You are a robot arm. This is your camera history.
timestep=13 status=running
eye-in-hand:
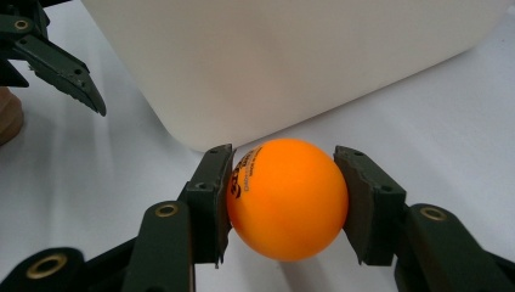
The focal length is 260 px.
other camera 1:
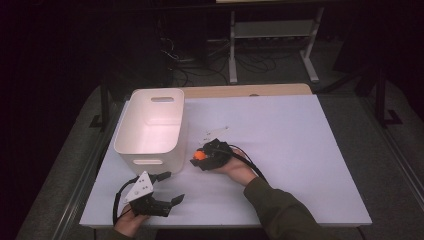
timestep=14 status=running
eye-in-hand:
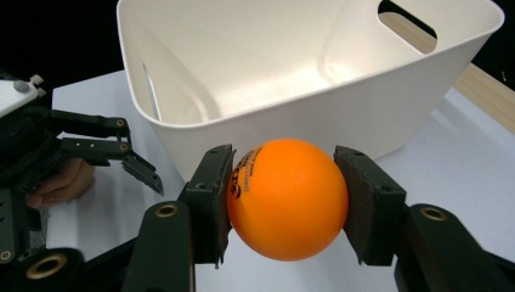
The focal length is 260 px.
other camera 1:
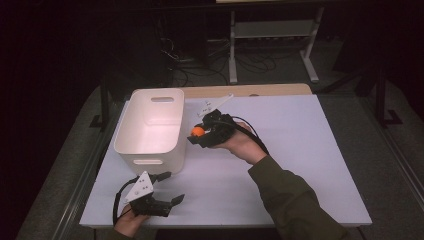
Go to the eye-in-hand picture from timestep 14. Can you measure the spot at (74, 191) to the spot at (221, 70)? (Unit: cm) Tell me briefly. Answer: Estimated: 20.3 centimeters.
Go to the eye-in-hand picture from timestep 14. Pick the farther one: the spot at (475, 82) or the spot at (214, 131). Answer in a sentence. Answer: The more distant is the spot at (475, 82).
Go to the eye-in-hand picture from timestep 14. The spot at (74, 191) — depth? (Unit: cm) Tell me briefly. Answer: About 25.2 centimeters from the camera.
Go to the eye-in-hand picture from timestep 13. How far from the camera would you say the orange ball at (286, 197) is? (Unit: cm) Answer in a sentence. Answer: Its depth is about 6.3 centimeters.
